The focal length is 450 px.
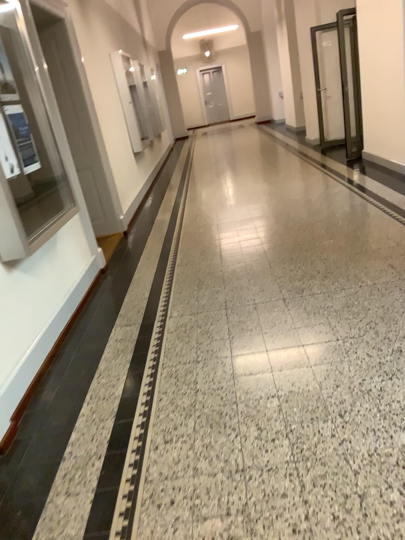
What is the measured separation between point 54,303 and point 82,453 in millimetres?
1292

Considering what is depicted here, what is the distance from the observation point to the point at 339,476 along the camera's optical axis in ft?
5.47

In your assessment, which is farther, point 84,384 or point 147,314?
point 147,314

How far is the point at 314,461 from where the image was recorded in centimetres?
175

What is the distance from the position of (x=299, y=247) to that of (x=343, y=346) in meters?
1.62

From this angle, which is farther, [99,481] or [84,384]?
[84,384]

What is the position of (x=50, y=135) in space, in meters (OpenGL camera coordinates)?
(-1.12, 0.98, -3.29)

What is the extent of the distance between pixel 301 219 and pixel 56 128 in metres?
2.54

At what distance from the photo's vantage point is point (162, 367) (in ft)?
8.46

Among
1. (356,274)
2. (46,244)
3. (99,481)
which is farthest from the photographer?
(356,274)

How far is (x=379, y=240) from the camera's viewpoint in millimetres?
3758

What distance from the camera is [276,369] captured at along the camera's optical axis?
2357mm

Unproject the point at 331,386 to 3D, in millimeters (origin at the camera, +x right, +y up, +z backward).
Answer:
(611, -562, -2150)

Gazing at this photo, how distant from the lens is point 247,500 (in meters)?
1.65

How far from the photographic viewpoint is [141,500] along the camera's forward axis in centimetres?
174

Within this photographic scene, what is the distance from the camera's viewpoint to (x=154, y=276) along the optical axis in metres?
3.96

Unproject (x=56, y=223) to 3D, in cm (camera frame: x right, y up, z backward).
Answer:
(-98, 30, -300)

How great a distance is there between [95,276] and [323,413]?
8.88 ft

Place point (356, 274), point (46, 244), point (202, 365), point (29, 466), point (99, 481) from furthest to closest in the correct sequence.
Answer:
point (356, 274)
point (46, 244)
point (202, 365)
point (29, 466)
point (99, 481)

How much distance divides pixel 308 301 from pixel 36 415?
1.78m

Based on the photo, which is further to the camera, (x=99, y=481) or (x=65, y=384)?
(x=65, y=384)

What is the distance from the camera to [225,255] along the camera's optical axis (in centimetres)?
406

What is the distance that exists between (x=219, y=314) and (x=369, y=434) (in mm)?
1395
